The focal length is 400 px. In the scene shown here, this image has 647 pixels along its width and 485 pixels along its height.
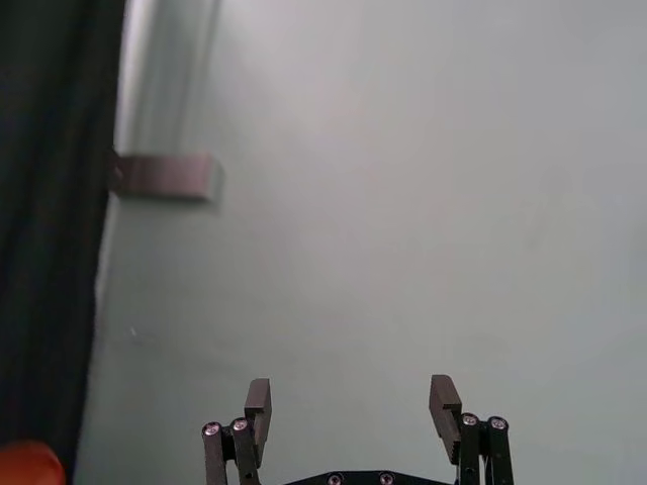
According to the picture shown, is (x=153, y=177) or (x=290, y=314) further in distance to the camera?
(x=153, y=177)

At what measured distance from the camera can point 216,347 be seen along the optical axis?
0.760 m

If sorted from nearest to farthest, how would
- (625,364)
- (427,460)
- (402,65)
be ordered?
(625,364), (427,460), (402,65)

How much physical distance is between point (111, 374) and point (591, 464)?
0.867m

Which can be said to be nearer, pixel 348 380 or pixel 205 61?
pixel 348 380

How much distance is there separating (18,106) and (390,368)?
2.709 feet

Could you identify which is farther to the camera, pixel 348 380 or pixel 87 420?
pixel 87 420

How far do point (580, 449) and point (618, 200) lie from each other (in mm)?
361

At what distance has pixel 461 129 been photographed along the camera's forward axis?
26.01 inches

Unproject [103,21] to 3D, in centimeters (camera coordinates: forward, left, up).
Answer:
(83.4, 46.4, 47.0)

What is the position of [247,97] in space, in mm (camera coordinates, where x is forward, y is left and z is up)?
(802, 153, 295)

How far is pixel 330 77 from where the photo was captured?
0.747m

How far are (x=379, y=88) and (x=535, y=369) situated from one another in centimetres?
52.8

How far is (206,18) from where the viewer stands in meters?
0.854

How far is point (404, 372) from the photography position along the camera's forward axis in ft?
2.116

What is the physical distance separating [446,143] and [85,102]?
0.728 meters

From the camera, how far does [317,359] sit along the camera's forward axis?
694 millimetres

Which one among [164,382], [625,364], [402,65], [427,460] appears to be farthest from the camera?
[164,382]

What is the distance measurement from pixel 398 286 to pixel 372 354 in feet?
0.399

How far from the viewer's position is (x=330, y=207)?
719 millimetres

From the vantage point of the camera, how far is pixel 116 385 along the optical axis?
2.702ft

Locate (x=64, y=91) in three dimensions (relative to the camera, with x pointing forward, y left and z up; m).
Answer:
(0.790, 0.518, 0.305)

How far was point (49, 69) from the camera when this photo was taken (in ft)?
2.516
